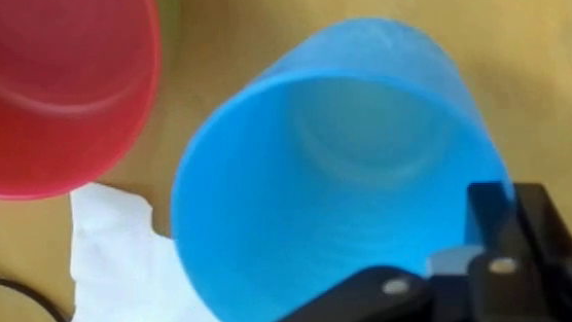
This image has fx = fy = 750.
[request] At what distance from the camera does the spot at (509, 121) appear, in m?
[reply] 0.273 m
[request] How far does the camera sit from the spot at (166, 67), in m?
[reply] 0.273 m
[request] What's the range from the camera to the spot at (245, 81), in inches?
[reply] 11.4 in
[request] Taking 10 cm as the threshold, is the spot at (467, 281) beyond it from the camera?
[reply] yep
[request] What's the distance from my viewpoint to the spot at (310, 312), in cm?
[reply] 11.3 cm
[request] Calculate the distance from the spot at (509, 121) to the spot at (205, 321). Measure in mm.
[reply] 156 mm
